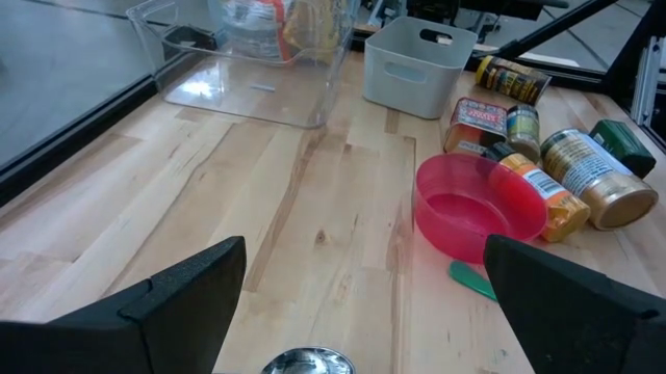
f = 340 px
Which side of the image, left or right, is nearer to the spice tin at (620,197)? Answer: right
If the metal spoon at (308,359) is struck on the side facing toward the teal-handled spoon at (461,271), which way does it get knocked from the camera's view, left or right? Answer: left
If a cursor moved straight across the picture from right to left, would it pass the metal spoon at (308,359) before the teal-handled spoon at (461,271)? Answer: no
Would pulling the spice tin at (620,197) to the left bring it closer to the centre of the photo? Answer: yes
